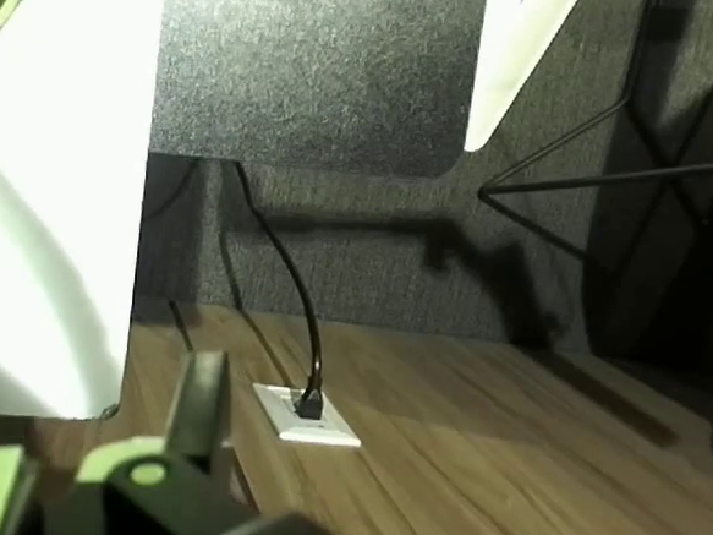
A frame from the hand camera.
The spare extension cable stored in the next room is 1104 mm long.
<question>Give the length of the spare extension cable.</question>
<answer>The spare extension cable is 1104 mm long.</answer>
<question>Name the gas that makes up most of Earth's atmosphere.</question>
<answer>Nitrogen</answer>
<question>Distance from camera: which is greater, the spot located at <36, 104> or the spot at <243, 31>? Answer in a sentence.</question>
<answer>Of the spot located at <36, 104> and the spot at <243, 31>, the one sitting further away is the spot at <243, 31>.</answer>
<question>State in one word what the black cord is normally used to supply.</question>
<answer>Power</answer>
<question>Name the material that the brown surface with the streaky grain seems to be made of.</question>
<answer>Wood or wood-look laminate</answer>
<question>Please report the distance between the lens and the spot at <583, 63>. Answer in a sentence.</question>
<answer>The z-distance from the camera to the spot at <583, 63> is 143.5 cm.</answer>
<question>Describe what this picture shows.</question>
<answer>A black cord is plugged into a white outlet plate on a wood-grain surface, with a grey textured panel behind it, white panels above and part of a gripper at the lower left.</answer>
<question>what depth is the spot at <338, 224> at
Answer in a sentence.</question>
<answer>The camera is separated from the spot at <338, 224> by 136.4 cm.</answer>
